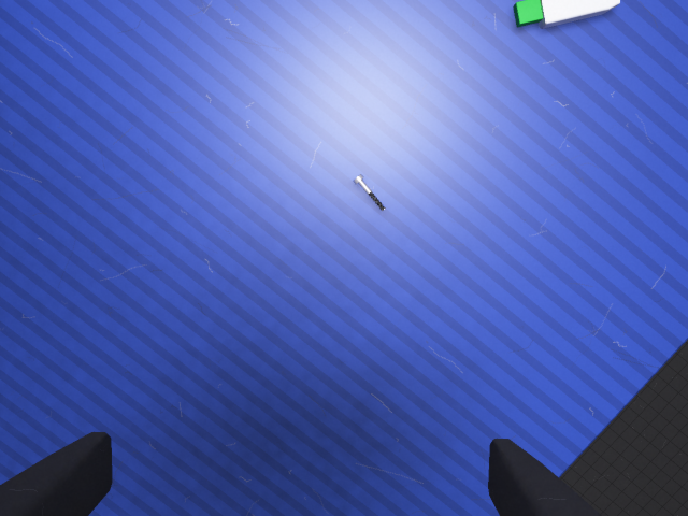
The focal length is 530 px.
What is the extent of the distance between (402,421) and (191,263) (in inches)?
5.63

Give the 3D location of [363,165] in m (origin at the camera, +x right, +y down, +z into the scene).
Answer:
(0.010, -0.048, 0.277)

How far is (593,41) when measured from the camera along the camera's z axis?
26.8 cm

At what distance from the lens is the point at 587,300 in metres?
0.283

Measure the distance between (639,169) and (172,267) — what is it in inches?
9.79

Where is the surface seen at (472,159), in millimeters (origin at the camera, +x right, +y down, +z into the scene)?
(66, -51, 276)

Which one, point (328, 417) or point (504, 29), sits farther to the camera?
point (328, 417)

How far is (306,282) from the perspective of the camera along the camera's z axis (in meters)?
0.285

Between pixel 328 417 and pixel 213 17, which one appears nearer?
pixel 213 17

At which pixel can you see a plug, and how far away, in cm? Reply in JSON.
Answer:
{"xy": [559, 11], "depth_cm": 25.8}

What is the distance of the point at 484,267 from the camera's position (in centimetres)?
28.2

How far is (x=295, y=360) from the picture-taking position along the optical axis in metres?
0.291

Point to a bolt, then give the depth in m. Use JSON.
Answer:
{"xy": [368, 190], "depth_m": 0.275}

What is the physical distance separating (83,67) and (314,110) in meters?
0.121

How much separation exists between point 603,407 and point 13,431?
326 mm

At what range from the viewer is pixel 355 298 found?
28.6 cm

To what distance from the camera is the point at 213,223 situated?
283mm

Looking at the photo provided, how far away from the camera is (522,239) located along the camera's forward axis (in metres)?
0.280

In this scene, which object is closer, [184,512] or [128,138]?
[128,138]
